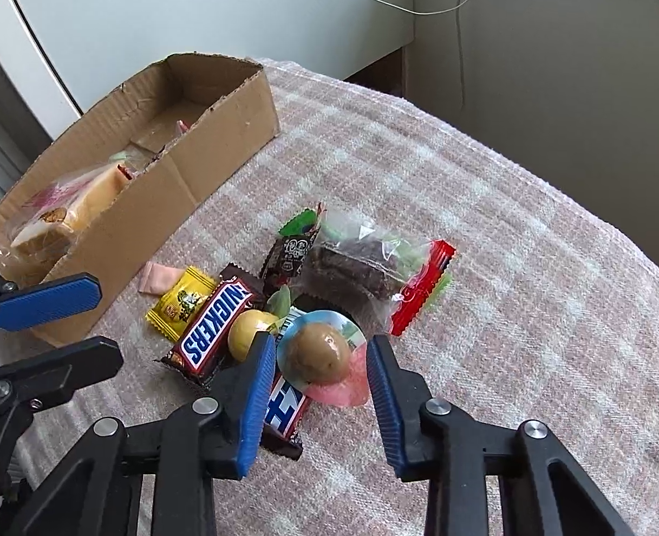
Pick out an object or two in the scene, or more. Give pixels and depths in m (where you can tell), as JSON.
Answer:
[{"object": "yellow candy sachet", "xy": [180, 304], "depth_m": 0.180}, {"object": "round brown sweet", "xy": [318, 352]}]

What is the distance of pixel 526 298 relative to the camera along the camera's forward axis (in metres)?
0.169

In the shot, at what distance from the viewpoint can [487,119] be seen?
58.4 cm

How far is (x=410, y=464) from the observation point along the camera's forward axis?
67mm

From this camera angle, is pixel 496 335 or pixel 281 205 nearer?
pixel 496 335

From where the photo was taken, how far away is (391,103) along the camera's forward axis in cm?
26.3

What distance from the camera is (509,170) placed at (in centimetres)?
21.4

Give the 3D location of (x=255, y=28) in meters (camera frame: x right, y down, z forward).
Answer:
(-0.092, -0.306, 0.340)

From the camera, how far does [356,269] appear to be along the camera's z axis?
16.1 centimetres

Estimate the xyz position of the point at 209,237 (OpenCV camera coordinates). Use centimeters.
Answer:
(-8.2, -2.1, 21.8)

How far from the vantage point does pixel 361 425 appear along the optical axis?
151 millimetres

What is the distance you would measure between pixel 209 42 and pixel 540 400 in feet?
1.489

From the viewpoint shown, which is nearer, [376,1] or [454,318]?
[454,318]

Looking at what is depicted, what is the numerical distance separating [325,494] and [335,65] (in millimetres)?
570

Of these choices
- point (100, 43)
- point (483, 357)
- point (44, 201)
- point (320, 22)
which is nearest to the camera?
point (483, 357)

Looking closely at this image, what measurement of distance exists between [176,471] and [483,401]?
0.146 m

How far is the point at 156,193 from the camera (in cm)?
18.6

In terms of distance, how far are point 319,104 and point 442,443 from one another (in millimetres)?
283
